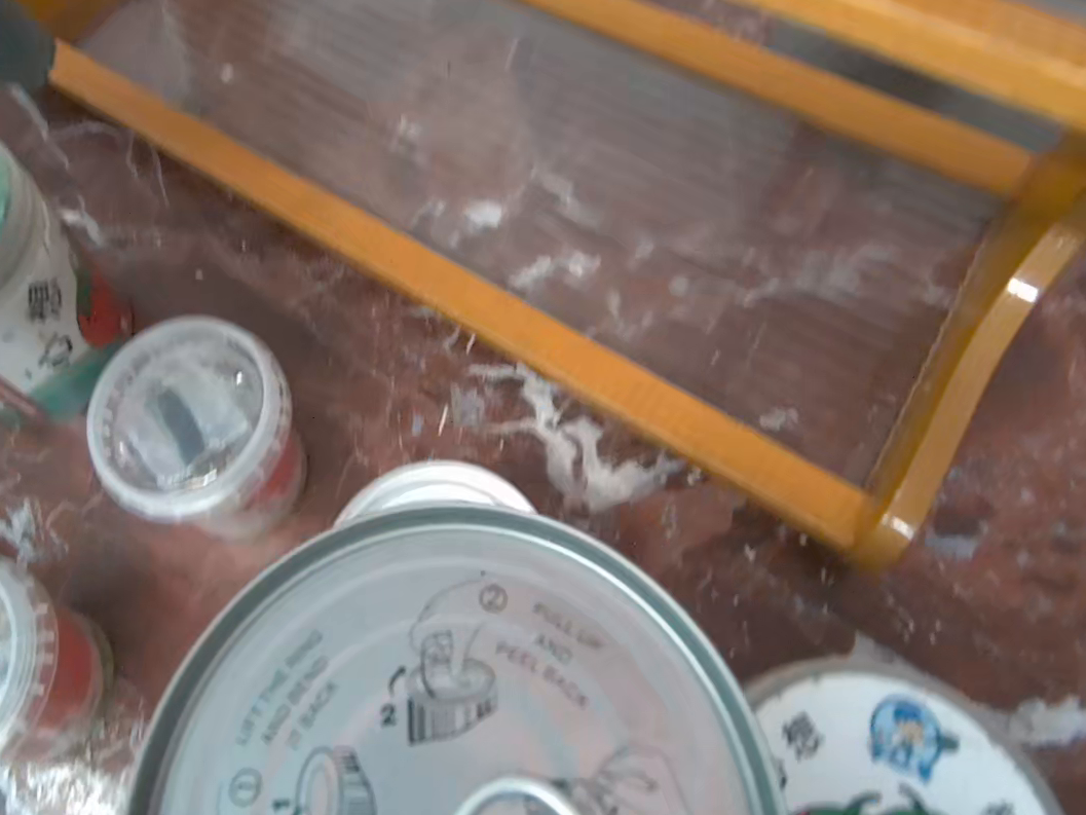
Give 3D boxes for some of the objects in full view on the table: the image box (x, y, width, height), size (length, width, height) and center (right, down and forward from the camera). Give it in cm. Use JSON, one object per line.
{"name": "small clear-lid plastic cup", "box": [87, 317, 218, 223], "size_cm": [6.9, 6.7, 6.6], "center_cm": [-12.4, 1.5, 25.2]}

